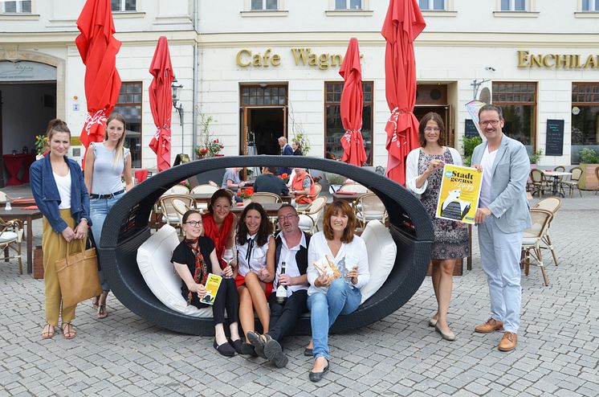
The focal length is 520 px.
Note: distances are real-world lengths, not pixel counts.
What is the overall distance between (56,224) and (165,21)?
13193 millimetres

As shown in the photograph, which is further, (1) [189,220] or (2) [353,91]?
(2) [353,91]

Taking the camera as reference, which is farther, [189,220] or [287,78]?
[287,78]

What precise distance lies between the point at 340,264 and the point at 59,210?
7.76 ft

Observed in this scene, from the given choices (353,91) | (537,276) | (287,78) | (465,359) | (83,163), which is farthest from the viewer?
(287,78)

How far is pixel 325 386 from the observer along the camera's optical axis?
3432 mm

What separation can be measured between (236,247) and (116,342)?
124cm

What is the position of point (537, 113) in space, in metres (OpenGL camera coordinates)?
(7.56, 2.69, -16.66)

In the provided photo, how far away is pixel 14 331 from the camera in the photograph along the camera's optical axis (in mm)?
4508

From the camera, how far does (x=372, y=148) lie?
54.4ft

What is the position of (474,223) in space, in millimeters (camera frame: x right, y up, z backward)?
(1344, -189, -4039)

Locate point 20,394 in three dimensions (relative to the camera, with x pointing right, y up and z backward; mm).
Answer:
(-1767, -1238, -3322)

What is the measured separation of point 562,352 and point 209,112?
14.0 metres

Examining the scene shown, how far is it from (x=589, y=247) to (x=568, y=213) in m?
4.39

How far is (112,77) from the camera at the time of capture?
7.07 meters

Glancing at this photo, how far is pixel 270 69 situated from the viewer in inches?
642

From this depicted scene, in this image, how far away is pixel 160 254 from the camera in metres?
4.53

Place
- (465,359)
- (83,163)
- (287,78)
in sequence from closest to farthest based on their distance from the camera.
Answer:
(465,359)
(83,163)
(287,78)

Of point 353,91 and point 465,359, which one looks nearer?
point 465,359

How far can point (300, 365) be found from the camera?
3.80m

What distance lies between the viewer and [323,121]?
54.0ft

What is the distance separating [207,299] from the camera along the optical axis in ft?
13.8

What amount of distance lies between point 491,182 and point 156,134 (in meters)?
8.67
